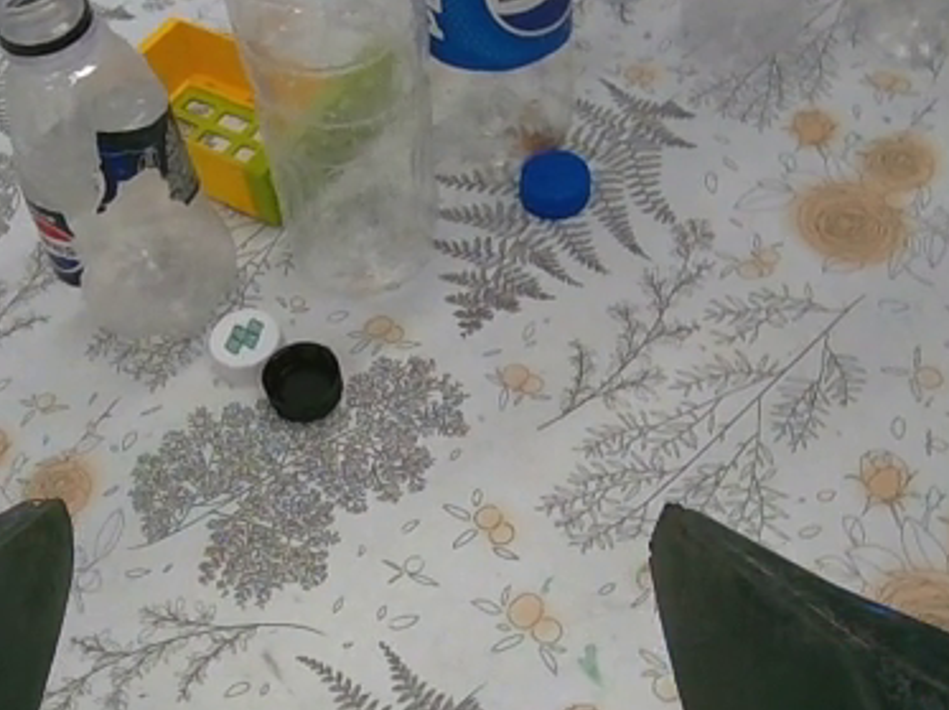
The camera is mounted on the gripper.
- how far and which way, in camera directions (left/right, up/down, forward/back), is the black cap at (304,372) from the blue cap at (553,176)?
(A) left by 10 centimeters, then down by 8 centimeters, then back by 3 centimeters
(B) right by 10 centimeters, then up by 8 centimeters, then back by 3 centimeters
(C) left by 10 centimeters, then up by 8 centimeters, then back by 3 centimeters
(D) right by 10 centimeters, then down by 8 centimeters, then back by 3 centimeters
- A
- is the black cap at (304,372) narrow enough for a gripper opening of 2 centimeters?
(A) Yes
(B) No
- B
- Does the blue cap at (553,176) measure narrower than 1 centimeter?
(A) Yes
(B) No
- B
